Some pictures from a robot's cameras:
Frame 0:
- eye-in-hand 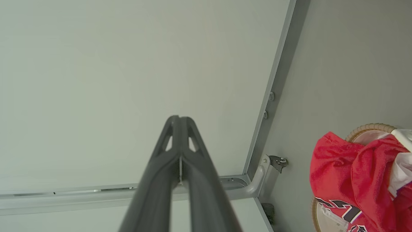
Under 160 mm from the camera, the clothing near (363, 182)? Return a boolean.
false
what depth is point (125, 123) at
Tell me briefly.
Relative to the camera, point (125, 123) sits at a depth of 789 mm.
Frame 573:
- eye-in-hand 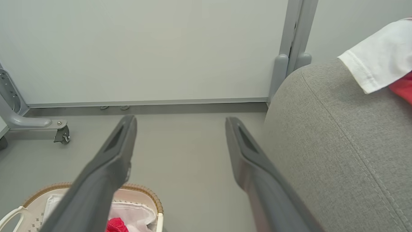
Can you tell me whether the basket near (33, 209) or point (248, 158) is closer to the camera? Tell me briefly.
Weighing the basket near (33, 209) against point (248, 158) for camera distance, the nearer is point (248, 158).
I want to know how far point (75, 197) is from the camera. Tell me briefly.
Relative to the camera, point (75, 197) sits at a depth of 65 mm.
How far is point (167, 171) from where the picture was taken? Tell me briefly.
In camera coordinates, point (167, 171) has a depth of 661 mm.
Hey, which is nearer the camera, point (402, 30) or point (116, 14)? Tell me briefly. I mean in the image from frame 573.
Comparing point (402, 30) and point (116, 14), the smaller distance from the camera belongs to point (402, 30).
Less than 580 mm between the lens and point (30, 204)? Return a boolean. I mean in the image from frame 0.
false
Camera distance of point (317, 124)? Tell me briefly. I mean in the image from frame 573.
The distance from the camera to point (317, 124) is 356 mm.
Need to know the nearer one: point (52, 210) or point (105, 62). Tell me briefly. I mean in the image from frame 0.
Point (52, 210) and point (105, 62) differ in depth, and the closer of them is point (105, 62).
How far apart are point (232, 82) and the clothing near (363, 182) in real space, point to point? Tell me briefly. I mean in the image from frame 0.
The distance from point (232, 82) to the clothing near (363, 182) is 482 mm.
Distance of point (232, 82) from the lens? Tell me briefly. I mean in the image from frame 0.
Point (232, 82) sits 789 mm from the camera.
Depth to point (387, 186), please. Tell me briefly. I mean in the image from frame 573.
From where the picture was taken, point (387, 186) is about 254 mm away.
